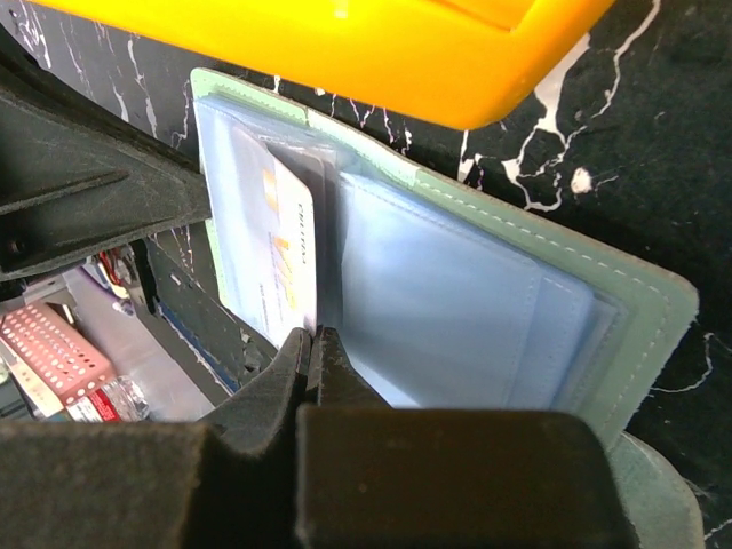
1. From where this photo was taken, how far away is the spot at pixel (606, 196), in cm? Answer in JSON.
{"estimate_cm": 9.1}
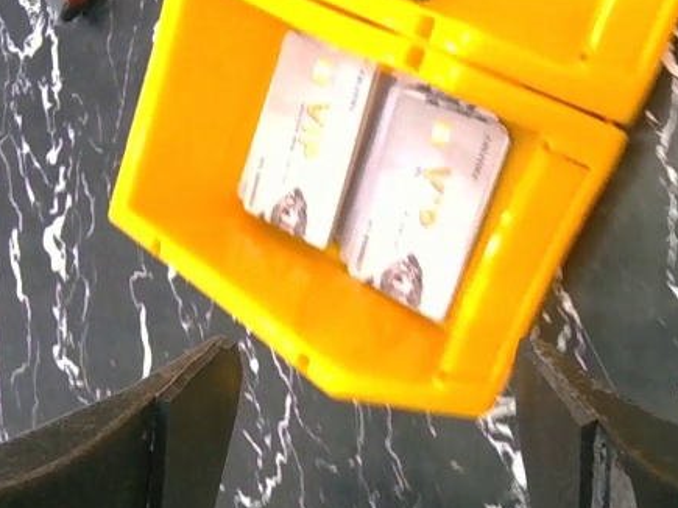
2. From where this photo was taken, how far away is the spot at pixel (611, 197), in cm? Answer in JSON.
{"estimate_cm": 25.0}
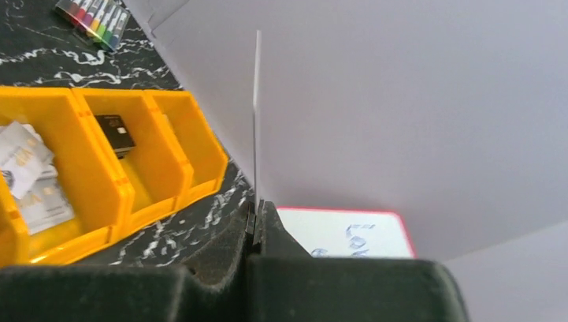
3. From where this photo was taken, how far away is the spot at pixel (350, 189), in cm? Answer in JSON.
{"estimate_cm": 78.3}
